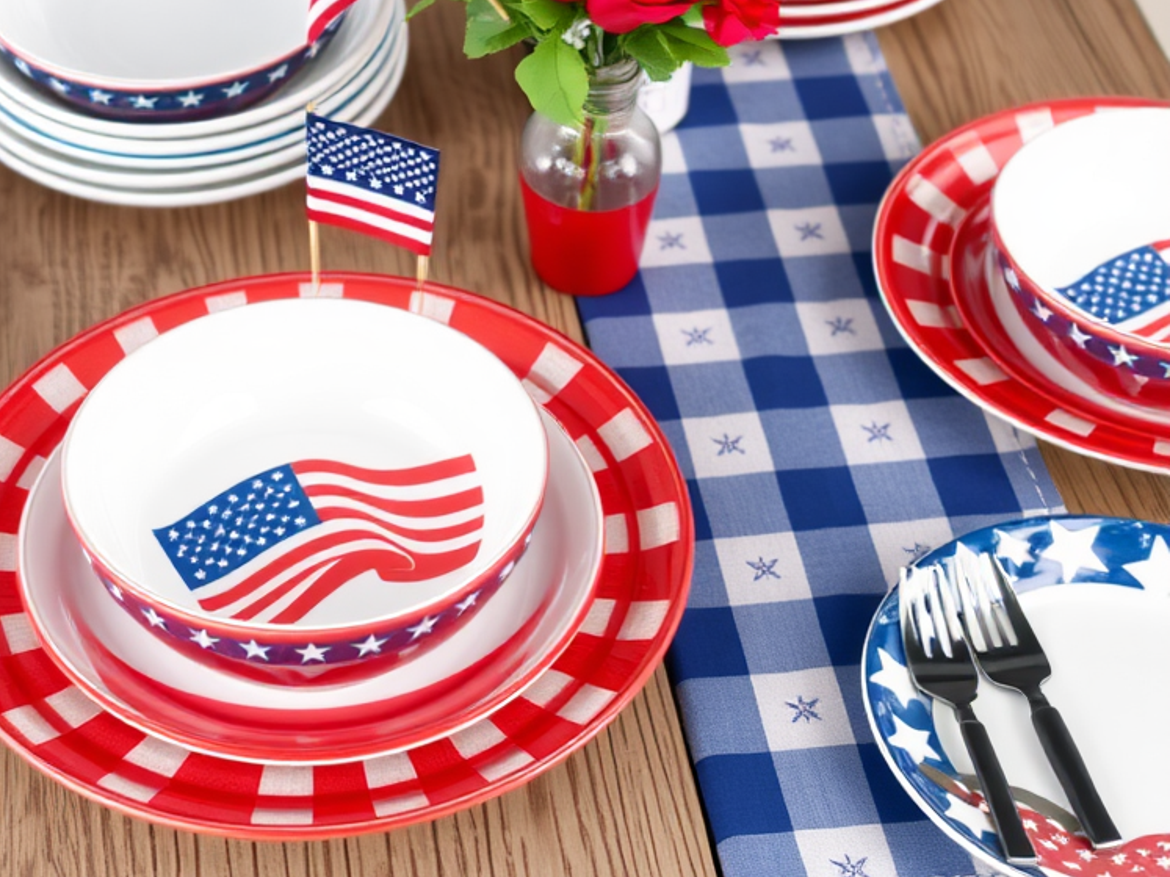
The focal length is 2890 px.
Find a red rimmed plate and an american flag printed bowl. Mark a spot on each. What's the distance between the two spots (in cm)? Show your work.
Red rimmed plate: pixel (299, 786), depth ≈ 120.1 cm
American flag printed bowl: pixel (306, 483), depth ≈ 130.1 cm
Offset in the image plane ≈ 11.3 cm
Depth offset = 130.1 − 120.1 = 10.0 cm
Distance = √(offset in the image plane² + depth offset²) = √(11.3² + 10.0²) = 15.1 cm
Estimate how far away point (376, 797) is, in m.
1.197
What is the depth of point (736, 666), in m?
1.280
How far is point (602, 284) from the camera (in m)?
1.440
